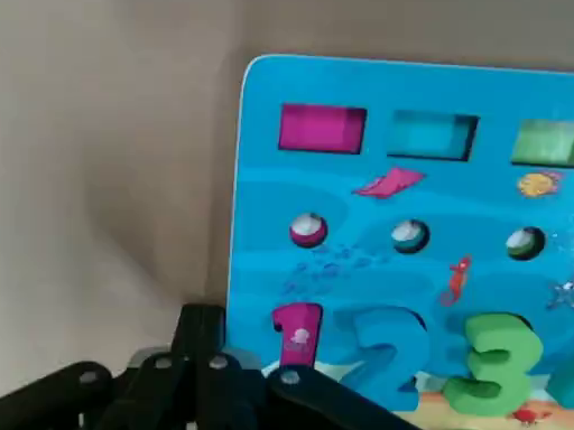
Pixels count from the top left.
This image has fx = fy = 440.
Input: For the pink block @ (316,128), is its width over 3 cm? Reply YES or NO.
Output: NO
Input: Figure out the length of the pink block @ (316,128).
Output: Approximately 2.4 cm
